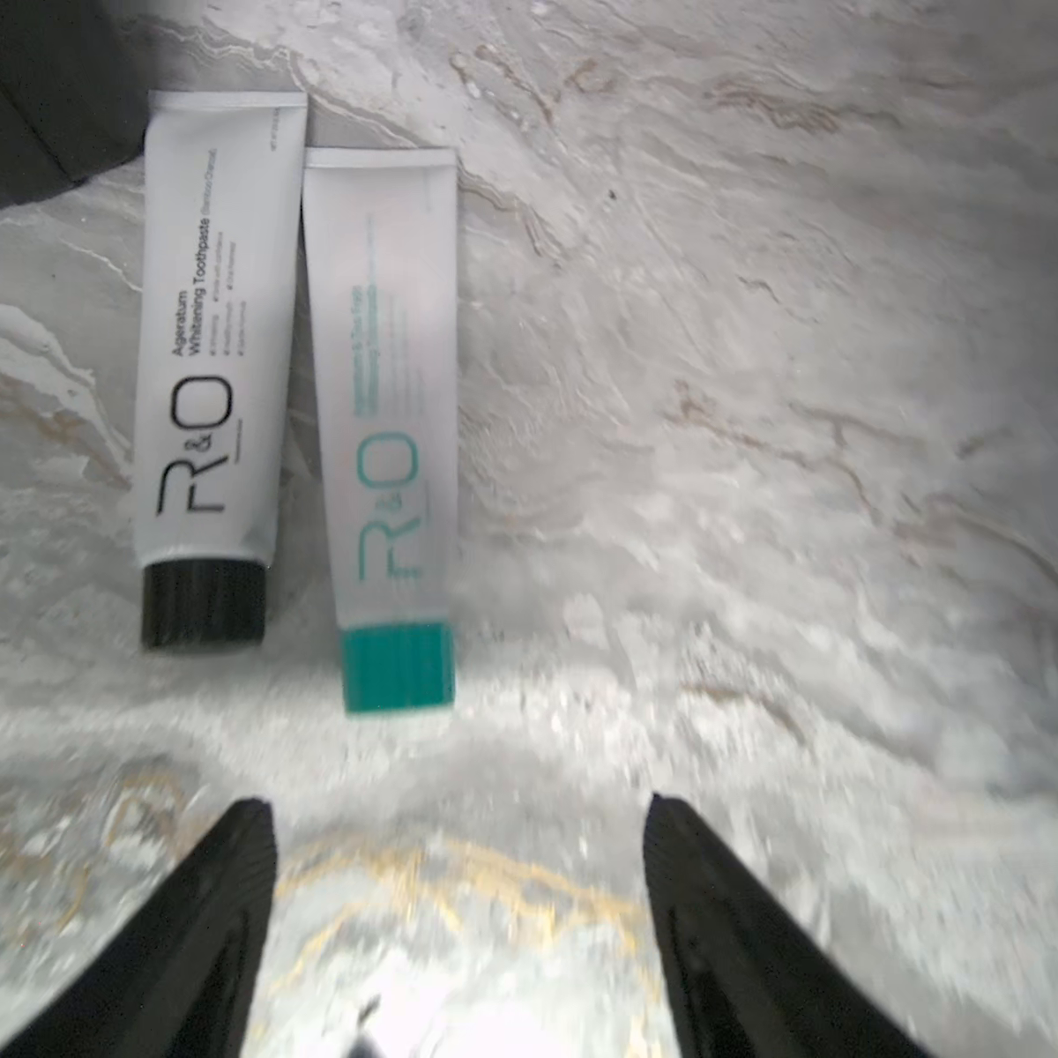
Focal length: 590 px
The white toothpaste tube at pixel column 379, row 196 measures 36 mm across.
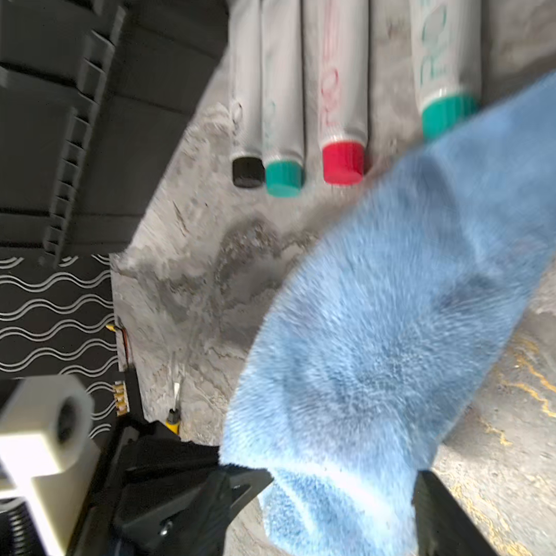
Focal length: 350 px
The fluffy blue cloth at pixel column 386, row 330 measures 111 mm across.
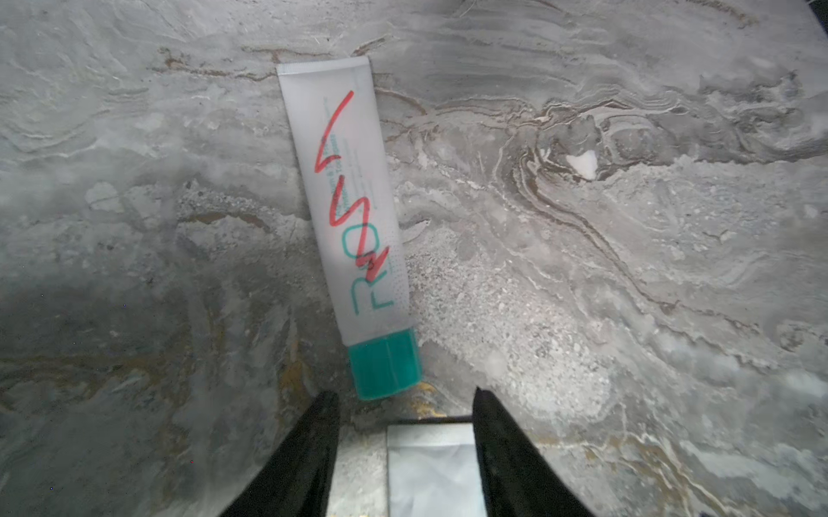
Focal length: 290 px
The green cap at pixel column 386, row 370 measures 29 mm across.
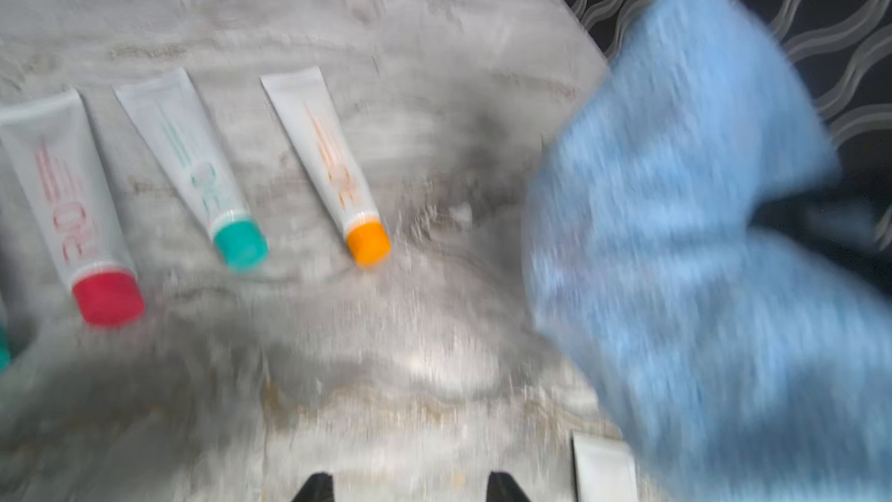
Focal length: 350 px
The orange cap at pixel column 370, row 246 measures 26 mm across.
